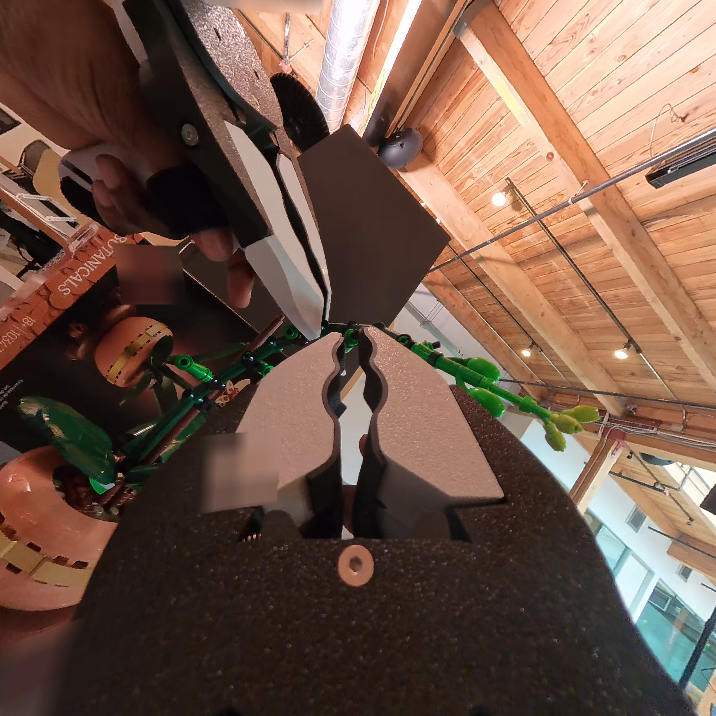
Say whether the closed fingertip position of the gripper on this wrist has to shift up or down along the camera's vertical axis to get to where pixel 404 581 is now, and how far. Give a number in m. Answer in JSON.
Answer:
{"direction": "down", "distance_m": 0.046}

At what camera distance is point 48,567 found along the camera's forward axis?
0.419ft

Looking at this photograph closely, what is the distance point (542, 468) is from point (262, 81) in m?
0.198

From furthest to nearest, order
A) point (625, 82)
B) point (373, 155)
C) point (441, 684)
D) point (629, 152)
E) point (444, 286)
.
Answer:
point (444, 286) → point (629, 152) → point (625, 82) → point (373, 155) → point (441, 684)

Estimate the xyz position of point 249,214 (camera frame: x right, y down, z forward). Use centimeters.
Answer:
(-4.1, -5.4, 11.3)

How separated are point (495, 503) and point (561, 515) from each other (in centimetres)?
1.2

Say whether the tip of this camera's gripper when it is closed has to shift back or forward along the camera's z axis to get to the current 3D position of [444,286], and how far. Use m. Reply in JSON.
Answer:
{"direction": "forward", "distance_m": 4.573}

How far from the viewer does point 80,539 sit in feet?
0.444

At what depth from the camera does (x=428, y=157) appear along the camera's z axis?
124.80 inches

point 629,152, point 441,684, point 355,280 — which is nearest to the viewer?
point 441,684

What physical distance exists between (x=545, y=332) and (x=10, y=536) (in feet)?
14.220

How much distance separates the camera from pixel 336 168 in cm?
51.1

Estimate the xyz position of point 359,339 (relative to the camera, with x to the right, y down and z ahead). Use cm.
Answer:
(0.1, -0.8, 13.0)

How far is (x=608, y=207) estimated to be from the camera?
2.258 meters

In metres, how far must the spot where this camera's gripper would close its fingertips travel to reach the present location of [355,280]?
0.355

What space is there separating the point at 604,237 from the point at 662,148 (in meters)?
0.585

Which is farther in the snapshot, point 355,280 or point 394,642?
point 355,280

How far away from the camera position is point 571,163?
2142 millimetres

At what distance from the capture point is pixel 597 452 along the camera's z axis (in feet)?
13.584

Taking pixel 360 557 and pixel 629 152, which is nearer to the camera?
pixel 360 557

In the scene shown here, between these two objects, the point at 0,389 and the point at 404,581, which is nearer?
the point at 404,581

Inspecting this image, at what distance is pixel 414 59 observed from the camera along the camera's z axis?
5.732 feet

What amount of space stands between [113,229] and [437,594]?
203mm

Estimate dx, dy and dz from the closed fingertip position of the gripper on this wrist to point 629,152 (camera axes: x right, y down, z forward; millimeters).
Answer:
(1876, -1409, 1930)

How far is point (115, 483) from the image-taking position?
152mm

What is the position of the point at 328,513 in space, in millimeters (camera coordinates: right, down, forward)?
(-10, 52, 100)

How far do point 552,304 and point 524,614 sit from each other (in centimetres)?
438.4
